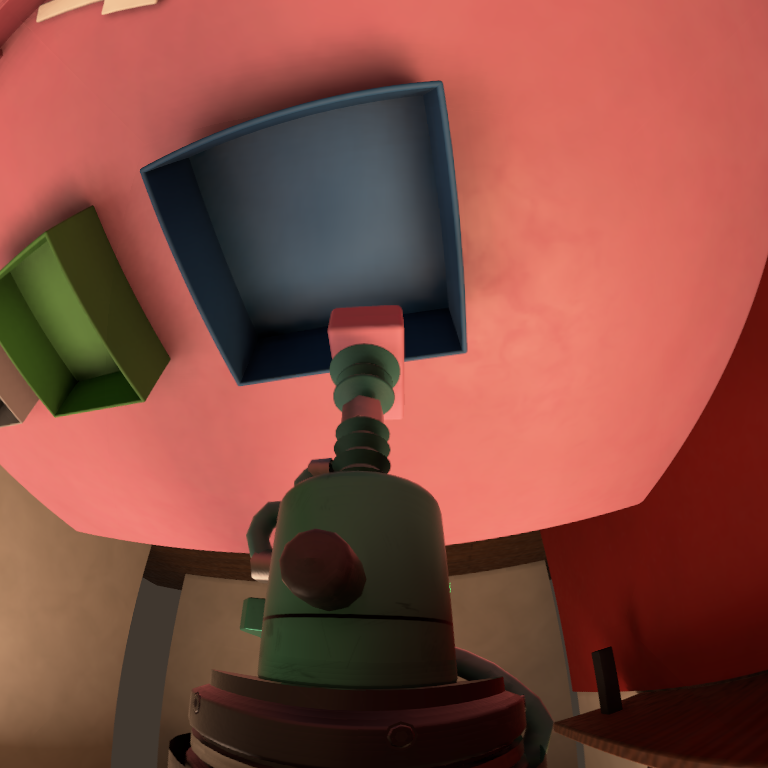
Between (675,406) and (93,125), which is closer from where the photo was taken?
(93,125)

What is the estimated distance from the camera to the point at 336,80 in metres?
0.133

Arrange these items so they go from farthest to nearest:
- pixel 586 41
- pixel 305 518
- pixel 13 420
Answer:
pixel 13 420, pixel 586 41, pixel 305 518

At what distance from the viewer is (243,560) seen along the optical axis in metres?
2.708

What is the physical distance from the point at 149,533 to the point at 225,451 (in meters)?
0.383

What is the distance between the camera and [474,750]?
0.027 metres

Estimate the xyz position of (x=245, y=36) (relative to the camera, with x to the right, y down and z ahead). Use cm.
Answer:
(-7.1, -17.9, 11.0)

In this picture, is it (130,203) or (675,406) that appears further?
(675,406)

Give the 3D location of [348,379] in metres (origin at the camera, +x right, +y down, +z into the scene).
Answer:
(-0.011, -0.001, 0.109)

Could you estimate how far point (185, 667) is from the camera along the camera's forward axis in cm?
241.5

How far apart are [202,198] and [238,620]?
12.846ft

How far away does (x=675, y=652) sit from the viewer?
25.01 inches

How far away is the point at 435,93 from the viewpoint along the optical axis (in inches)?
4.25

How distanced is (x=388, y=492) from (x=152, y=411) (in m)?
0.317

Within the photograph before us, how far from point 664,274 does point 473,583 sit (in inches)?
131.66

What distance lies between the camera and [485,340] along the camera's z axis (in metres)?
0.246

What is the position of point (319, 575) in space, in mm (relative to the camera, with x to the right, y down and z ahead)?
(-9, 27, 45)

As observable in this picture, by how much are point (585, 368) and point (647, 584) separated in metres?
1.264

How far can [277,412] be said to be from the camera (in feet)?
0.960

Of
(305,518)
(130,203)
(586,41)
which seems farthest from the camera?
(130,203)

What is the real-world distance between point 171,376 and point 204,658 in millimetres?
3938

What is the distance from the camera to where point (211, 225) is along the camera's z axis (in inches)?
7.07

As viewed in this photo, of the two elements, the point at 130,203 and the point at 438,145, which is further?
the point at 130,203
